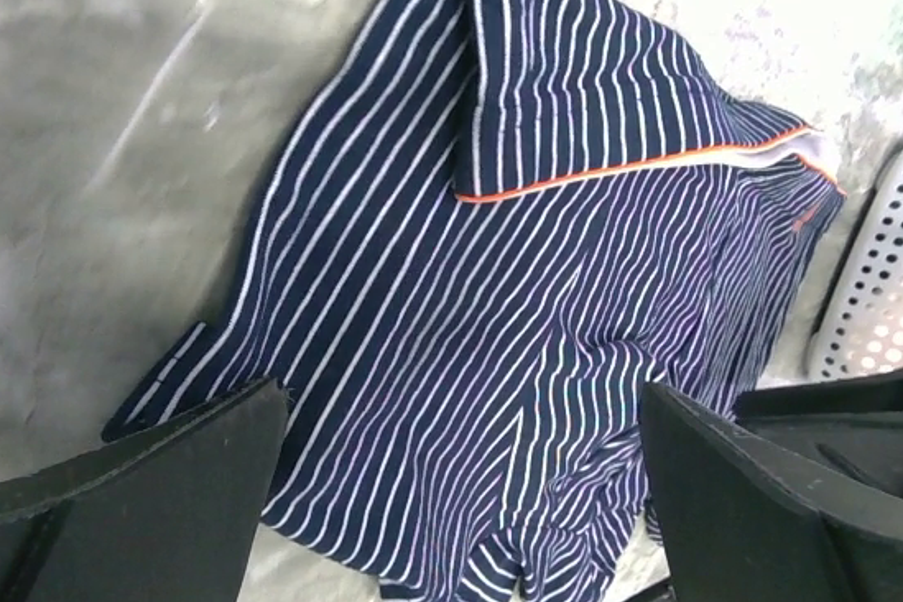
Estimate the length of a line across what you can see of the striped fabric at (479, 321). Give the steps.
Physical span ≈ 18.4 cm
Opposite edges: (327, 555), (669, 30)
Apparent span = √((669 - 327)² + (555 - 30)²) = 627 px
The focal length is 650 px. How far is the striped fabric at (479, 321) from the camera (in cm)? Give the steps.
Depth = focal length · physical span / apparent span = 650 · 18.4 / 627 = 19.1 cm
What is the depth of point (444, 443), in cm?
20.0
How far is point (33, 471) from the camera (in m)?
0.12
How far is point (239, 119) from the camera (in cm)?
12.4
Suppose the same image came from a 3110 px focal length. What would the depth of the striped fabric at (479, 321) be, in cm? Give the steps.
Depth = focal length · physical span / apparent span = 3110 · 18.4 / 627 = 91.3 cm
